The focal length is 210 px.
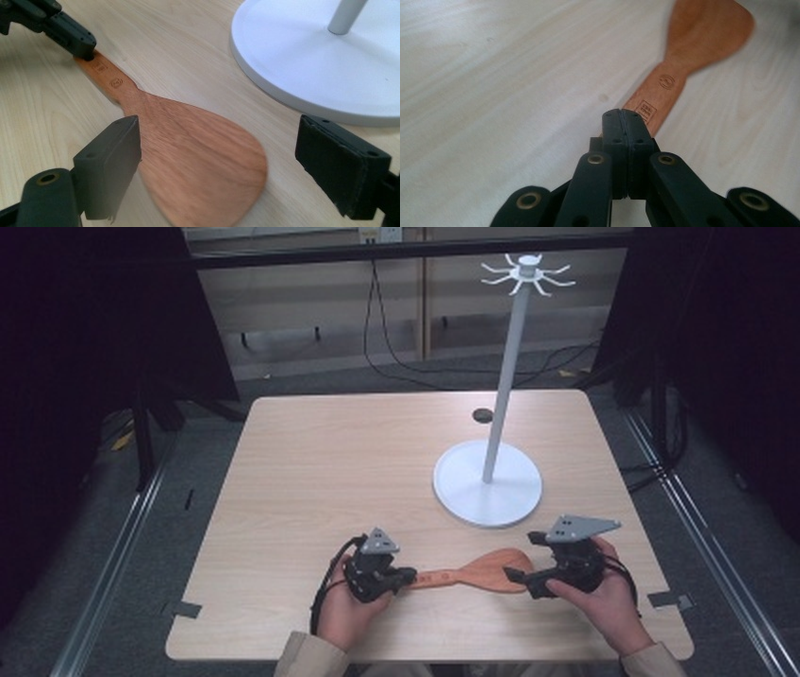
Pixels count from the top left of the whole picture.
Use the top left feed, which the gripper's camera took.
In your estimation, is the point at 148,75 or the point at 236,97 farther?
the point at 148,75

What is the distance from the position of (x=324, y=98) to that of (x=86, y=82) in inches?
8.23

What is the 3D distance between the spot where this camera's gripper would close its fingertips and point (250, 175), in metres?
0.05

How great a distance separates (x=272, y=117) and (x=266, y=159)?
36 millimetres

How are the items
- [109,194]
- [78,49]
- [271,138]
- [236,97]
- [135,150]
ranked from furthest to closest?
[78,49] > [236,97] > [271,138] > [135,150] > [109,194]

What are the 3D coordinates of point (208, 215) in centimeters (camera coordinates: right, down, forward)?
(0.6, 6.1, 12.2)

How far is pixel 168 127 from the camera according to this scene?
155 mm

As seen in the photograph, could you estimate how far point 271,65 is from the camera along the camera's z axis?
179mm

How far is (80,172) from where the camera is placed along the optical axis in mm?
62

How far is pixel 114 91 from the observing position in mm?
182

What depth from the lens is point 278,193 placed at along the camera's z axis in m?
0.13

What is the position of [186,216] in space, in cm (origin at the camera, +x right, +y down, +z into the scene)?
(-0.8, 6.2, 12.3)

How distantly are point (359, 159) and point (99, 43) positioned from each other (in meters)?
0.26

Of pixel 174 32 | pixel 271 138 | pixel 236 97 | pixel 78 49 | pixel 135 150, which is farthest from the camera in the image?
pixel 174 32

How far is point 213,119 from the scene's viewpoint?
158 mm

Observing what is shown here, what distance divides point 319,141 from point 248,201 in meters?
0.07

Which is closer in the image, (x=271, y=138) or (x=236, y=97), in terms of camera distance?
(x=271, y=138)

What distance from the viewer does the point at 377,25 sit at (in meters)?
0.20

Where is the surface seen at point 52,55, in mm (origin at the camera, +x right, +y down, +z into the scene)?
(-163, -64, 225)

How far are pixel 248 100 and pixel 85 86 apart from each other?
0.15 meters

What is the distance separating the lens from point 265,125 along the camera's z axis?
157 mm

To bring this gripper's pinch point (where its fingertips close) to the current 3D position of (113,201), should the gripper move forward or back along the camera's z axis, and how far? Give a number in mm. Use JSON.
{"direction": "back", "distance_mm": 44}

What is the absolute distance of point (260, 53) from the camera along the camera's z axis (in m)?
0.19

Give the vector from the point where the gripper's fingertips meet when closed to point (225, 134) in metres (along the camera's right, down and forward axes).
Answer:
(0.010, 0.009, 0.036)

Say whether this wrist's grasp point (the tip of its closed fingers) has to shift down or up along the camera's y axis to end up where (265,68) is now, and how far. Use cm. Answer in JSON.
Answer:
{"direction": "up", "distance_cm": 4.5}

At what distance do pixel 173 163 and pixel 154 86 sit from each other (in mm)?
85

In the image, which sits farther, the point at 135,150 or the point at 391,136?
the point at 391,136
